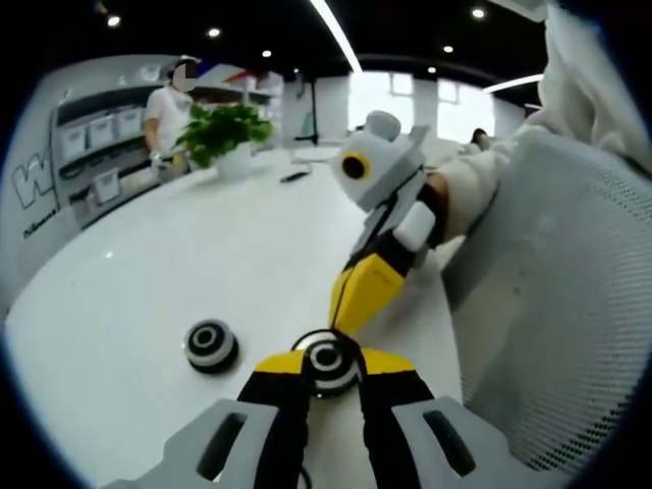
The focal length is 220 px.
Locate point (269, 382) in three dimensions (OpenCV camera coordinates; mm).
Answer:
(-25, 54, 74)

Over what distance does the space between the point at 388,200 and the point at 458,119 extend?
549.6 cm

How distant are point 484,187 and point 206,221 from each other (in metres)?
0.440

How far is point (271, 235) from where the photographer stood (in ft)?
0.991

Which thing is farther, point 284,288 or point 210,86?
point 210,86

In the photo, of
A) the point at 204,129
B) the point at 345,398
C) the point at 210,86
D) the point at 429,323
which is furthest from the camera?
the point at 210,86

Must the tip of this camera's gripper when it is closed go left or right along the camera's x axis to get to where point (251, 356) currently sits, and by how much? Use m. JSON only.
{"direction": "left", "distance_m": 0.062}

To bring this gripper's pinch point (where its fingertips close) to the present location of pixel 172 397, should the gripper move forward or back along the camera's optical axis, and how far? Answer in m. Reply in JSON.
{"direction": "back", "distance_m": 0.019}

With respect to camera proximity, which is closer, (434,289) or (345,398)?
(345,398)

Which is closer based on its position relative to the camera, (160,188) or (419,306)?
(419,306)

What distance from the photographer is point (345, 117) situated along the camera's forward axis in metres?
4.440

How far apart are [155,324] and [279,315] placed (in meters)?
0.133

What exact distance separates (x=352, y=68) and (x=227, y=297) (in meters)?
5.467

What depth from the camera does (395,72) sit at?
3626mm

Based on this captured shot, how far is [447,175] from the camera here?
0.173m

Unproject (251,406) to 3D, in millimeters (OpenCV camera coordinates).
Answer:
(-26, 53, 55)

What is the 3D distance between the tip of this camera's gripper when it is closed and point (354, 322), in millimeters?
20

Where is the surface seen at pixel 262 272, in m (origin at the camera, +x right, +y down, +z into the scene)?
(-0.074, 0.025, 0.229)

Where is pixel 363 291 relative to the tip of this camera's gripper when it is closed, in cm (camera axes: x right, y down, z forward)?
(1.5, -3.4, 0.6)

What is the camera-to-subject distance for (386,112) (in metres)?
0.171

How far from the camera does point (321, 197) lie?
0.449 m

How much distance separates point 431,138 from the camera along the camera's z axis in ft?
13.710

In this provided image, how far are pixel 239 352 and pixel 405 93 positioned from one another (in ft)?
18.113

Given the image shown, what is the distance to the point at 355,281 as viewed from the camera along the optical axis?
0.124 m

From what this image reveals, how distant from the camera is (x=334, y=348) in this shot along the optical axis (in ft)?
0.412

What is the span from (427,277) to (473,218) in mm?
80

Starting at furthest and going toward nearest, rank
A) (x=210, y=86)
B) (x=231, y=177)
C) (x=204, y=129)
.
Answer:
(x=210, y=86)
(x=231, y=177)
(x=204, y=129)
